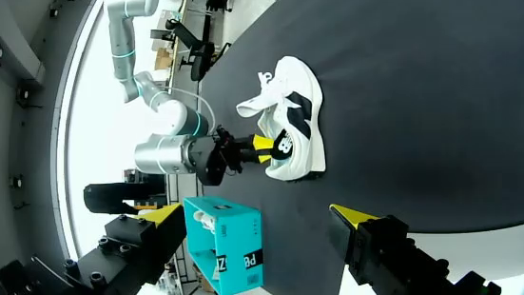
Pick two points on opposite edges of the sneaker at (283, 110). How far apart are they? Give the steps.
Real size: about 25.0 cm
Opposite edges: (266, 72), (313, 172)
Size in pixels = sqrt((313 - 266)^2 + (172 - 72)^2) = 110 px
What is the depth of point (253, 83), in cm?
67.0
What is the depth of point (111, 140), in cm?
264.4
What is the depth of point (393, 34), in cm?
27.3
